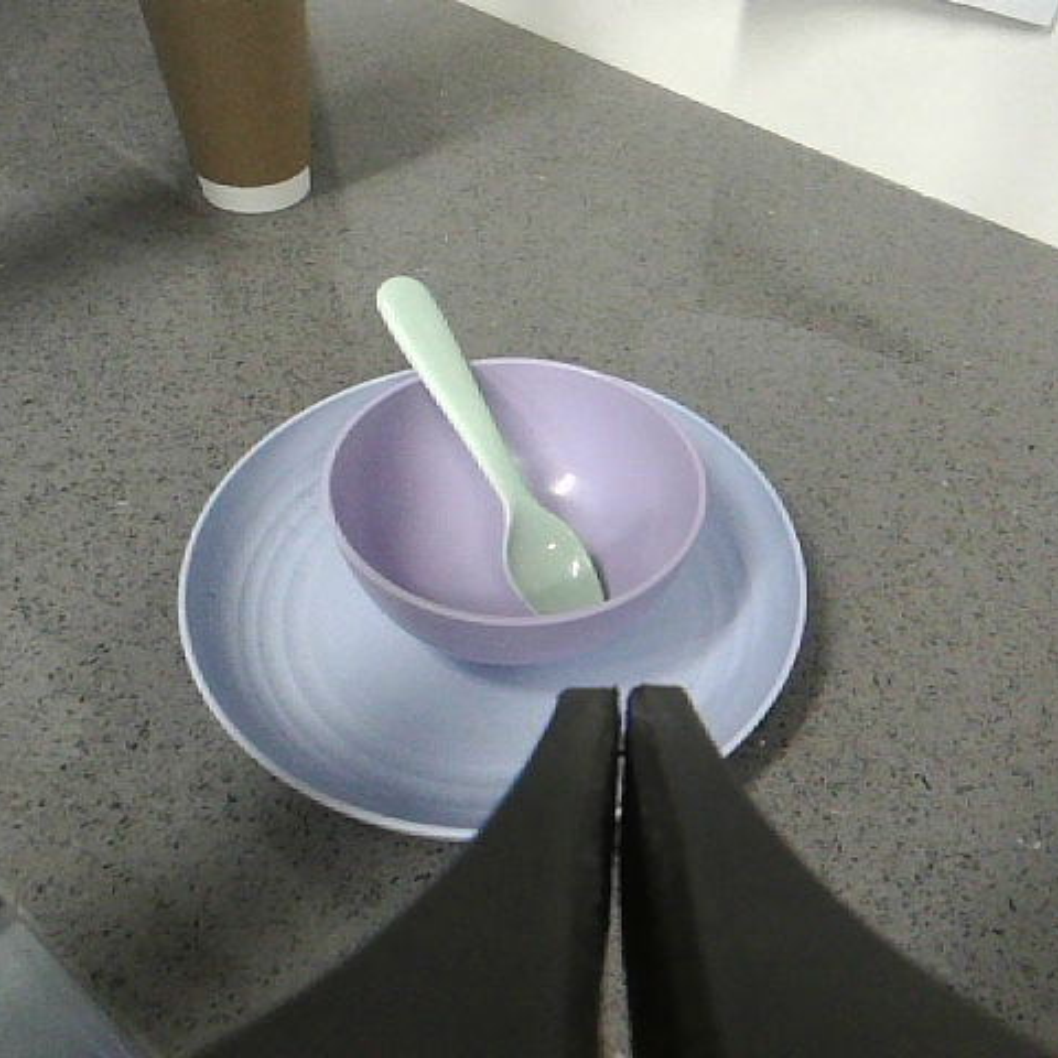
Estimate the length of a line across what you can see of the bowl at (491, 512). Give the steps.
Real size ~ 12.4 cm
Opposite edges: (331, 512), (704, 512)
Size in the image = 704 - 331 = 373 px
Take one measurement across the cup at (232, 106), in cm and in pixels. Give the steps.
Real size ~ 6.4 cm
Opposite edges: (175, 106), (309, 106)
Size in the image = 309 - 175 = 134 px
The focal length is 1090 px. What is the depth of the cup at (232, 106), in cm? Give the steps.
Depth = focal length * real size / size in the image = 1090 * 6.4 / 134 = 52.1 cm
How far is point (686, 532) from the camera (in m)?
0.365
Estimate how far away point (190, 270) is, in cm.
54.4
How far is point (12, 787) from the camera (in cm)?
34.0
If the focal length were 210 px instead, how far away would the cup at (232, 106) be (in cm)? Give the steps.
Depth = focal length * real size / size in the image = 210 * 6.4 / 134 = 10.0 cm
